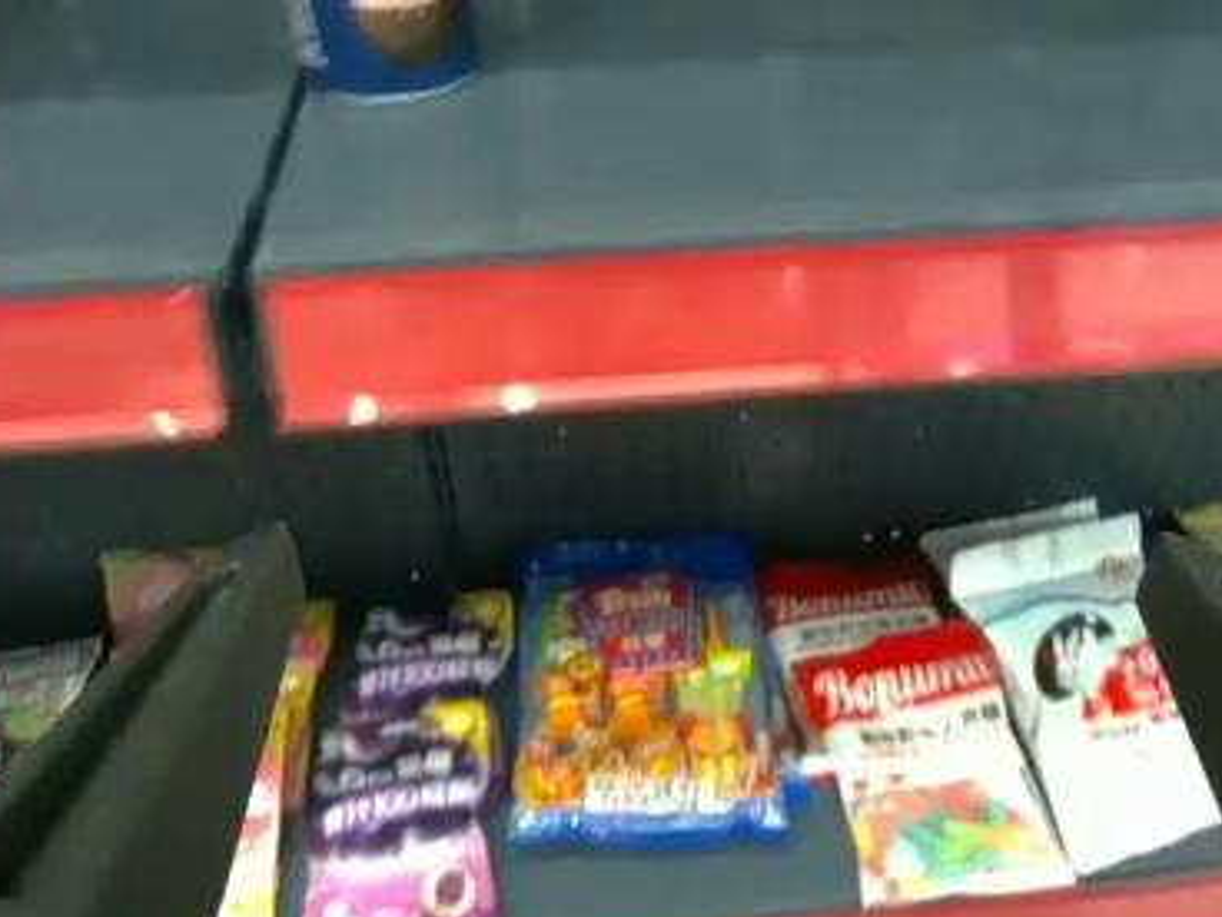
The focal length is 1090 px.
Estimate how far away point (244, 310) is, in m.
0.314
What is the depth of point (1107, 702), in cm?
66.3
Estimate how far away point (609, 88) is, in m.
0.393
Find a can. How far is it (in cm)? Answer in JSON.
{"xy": [386, 48], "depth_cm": 37.8}
